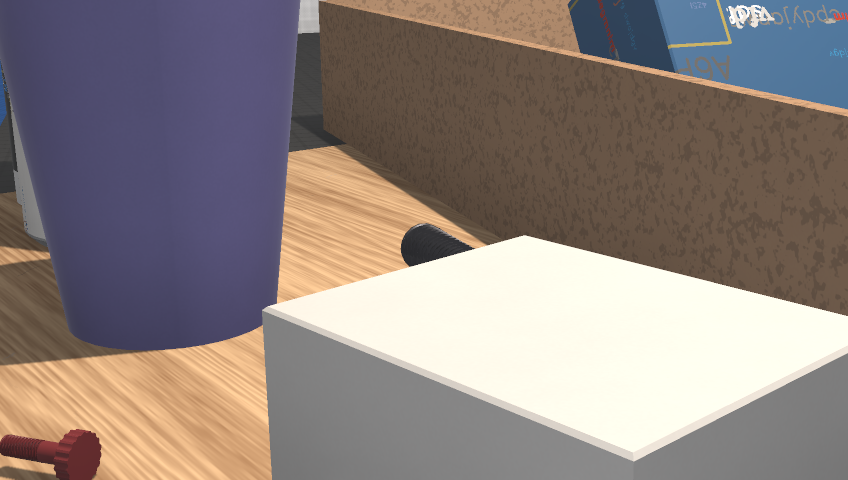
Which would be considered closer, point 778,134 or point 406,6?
point 778,134

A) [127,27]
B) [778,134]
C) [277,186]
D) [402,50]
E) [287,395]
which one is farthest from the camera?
[402,50]

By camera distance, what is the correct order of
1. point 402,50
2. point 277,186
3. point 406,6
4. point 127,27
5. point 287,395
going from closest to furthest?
1. point 287,395
2. point 127,27
3. point 277,186
4. point 402,50
5. point 406,6

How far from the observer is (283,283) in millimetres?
387

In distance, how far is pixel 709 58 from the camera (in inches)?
15.53

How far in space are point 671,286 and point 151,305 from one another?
159 millimetres

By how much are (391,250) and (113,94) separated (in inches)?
5.86

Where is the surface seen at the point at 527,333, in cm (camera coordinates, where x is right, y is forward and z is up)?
(1.8, 20.3, -1.7)

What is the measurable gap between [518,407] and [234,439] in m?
0.116

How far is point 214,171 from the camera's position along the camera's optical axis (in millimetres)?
315

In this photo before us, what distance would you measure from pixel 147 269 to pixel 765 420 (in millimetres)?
192

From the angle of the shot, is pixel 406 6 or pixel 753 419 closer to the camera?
pixel 753 419

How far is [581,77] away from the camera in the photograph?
36.0 centimetres

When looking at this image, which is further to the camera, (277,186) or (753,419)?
(277,186)

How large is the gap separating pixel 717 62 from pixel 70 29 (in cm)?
21.7

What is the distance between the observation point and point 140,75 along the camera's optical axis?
0.298m

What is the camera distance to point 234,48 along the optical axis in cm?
30.6

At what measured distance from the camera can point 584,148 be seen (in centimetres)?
36.4

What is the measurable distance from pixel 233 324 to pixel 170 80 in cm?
7.6

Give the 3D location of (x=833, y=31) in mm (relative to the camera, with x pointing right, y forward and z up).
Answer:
(148, 414, 76)

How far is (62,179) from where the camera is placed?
31.4cm

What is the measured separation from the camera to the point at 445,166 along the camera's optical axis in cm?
48.7

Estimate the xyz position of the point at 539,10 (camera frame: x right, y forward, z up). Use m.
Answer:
(0.071, 0.699, 0.140)
